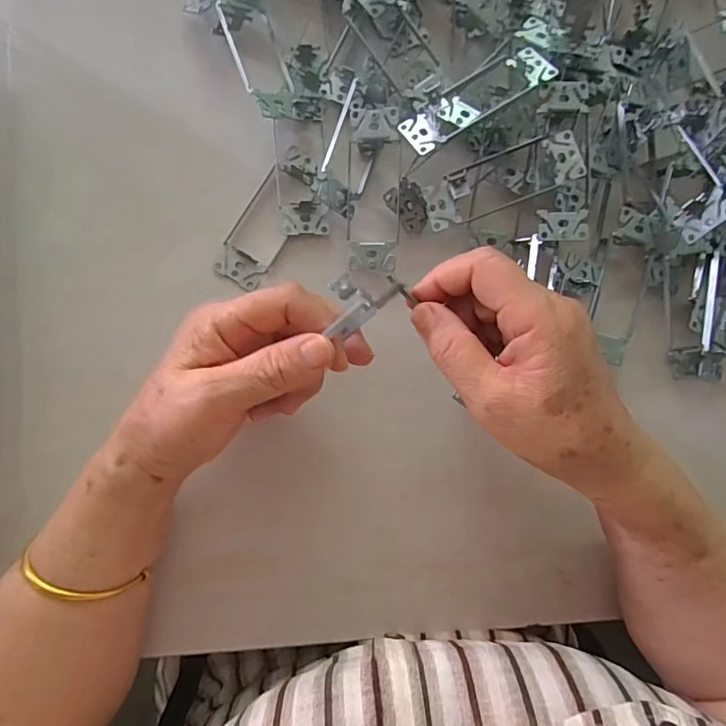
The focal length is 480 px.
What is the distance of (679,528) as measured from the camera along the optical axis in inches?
9.73

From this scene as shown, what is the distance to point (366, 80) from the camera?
337 mm

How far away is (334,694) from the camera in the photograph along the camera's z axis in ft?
0.749

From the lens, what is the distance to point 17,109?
33.3 cm

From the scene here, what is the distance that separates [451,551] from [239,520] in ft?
0.486

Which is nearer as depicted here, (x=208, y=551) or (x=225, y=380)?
(x=225, y=380)

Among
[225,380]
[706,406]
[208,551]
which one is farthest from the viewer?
[706,406]

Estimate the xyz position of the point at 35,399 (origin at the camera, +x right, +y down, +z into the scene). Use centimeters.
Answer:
(-21.9, 2.4, 32.2)

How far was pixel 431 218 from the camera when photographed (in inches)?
13.20

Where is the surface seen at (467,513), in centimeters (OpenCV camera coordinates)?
(7.3, 10.6, 33.9)

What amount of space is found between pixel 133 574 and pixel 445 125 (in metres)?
0.342

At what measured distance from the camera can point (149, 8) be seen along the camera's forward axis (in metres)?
0.342

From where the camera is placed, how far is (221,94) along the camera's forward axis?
0.336 metres

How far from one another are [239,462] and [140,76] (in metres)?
0.276

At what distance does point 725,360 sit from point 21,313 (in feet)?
1.624

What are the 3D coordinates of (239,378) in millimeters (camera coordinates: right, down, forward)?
(-59, 7, 230)

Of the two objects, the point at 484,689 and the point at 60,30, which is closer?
the point at 484,689

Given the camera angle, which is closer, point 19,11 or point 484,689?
point 484,689

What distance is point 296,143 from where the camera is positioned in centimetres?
34.6

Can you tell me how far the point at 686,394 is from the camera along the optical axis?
354 millimetres

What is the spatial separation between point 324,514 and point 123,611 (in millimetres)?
130

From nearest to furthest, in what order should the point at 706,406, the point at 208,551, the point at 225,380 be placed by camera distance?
the point at 225,380, the point at 208,551, the point at 706,406

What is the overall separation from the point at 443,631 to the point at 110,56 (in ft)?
1.499
